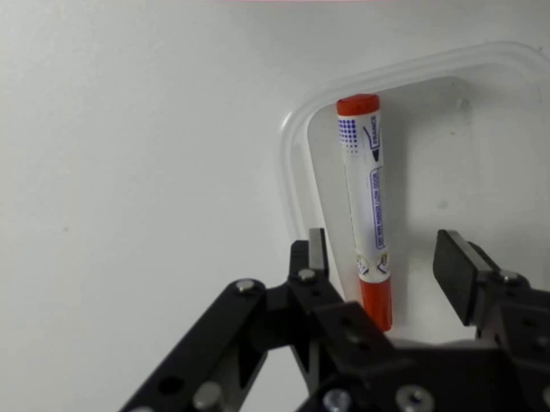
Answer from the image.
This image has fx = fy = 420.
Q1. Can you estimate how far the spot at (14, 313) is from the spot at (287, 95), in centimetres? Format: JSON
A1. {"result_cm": 19.5}

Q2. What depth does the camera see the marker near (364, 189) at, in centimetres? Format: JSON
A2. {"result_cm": 19.4}

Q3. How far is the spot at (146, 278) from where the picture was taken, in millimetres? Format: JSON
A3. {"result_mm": 239}

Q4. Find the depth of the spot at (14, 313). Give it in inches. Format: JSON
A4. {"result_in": 9.8}

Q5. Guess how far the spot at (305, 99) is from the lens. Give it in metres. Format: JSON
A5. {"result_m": 0.201}

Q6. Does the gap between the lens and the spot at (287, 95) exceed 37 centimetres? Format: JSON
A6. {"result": false}

